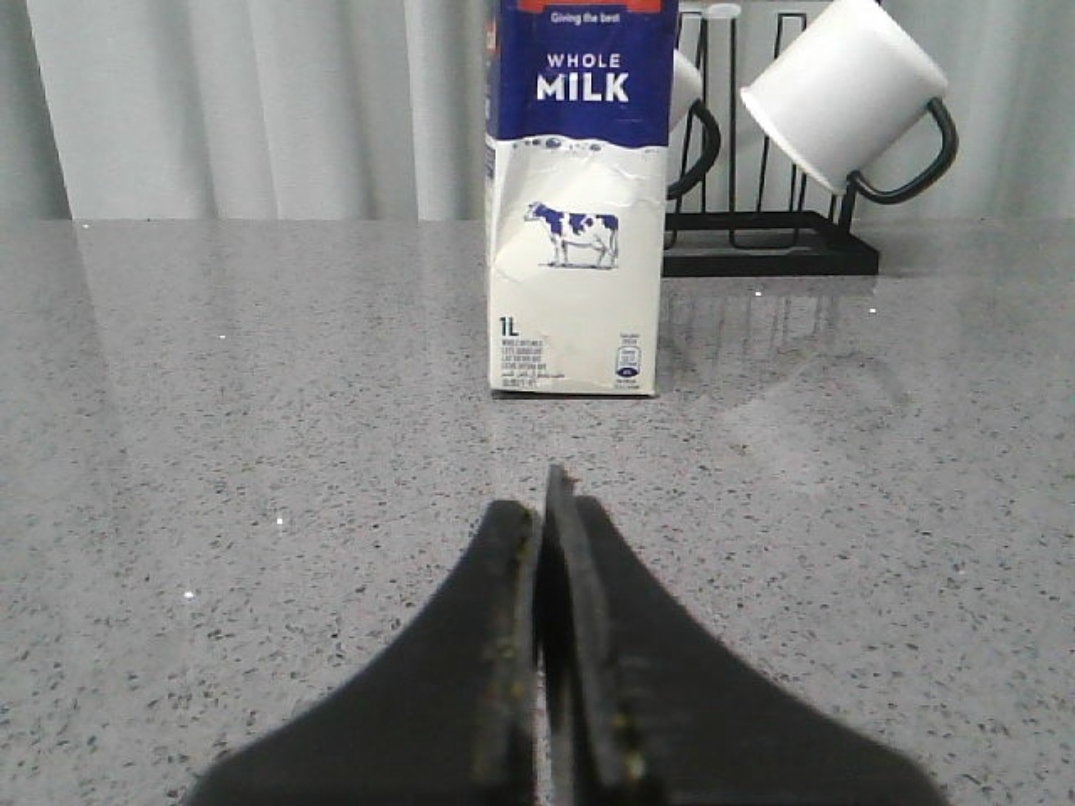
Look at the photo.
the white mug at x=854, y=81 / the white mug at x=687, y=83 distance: 9.2 cm.
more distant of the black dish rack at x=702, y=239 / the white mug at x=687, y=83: The black dish rack.
